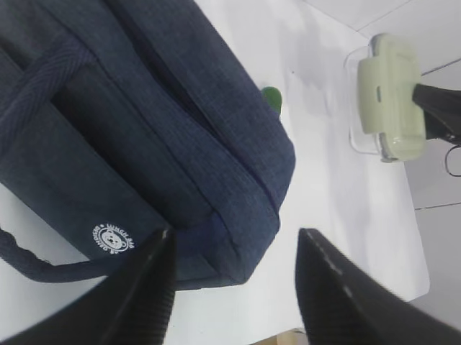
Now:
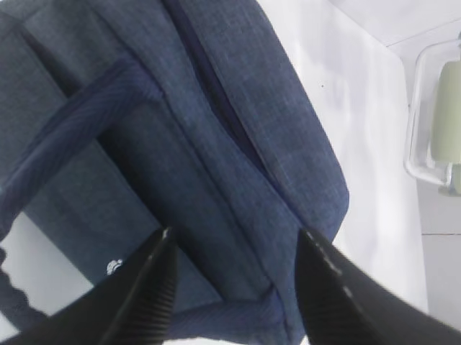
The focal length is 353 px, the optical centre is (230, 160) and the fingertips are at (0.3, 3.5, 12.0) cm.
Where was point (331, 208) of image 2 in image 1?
[277, 158]
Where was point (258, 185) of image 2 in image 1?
[199, 137]
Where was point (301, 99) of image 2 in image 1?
[234, 66]
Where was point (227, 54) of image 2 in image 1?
[162, 33]
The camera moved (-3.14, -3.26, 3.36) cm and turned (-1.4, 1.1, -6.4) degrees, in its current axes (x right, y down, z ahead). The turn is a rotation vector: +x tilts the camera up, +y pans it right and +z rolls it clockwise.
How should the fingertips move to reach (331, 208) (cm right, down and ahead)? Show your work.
Same point in image 1: (277, 158)
Lens distortion: small
Without the rotation = (277, 158) rotated by (1.4, -1.1, 6.4) degrees = (271, 154)
Disparity in x = 271 - 331 = -60 px
Pixels from centre = 271 - 230 = 41 px
Depth = (focal length * move right - pixels from centre * move ahead) / disparity = (353 * (-3.14) - 41 * 3.36) / (-60) = (-1108.42 - 137.76) / (-60) = -1246.18 / (-60) = 20.8 cm
Right of the camera = (x - centre x) * depth / focal length = (331 - 230) * 20.8 / 353 = 6.0 cm
Down from the camera = (y - centre y) * depth / focal length = (208 - 160) * 20.8 / 353 = 2.8 cm
Offset = (right, down, depth) - fingertips = (6.0, 2.8, 20.8) - (0.3, 3.5, 12.0) = (5.7, -0.7, 8.8) cm
Would closing now pinch that exact spot? no
